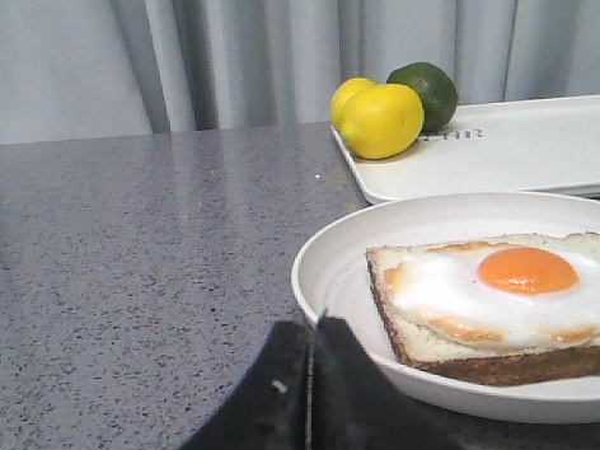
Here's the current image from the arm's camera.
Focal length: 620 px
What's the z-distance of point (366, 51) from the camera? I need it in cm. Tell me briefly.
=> Along the camera's viewing axis, point (366, 51) is 72.8 centimetres out.
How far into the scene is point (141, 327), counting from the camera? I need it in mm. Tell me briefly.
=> Point (141, 327) is at a depth of 316 millimetres.
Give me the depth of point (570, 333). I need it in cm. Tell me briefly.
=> Point (570, 333) is at a depth of 24.3 centimetres.
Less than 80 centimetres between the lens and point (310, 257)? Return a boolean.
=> True
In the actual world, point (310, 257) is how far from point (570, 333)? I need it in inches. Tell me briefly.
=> The vector from point (310, 257) to point (570, 333) has a length of 5.1 inches.
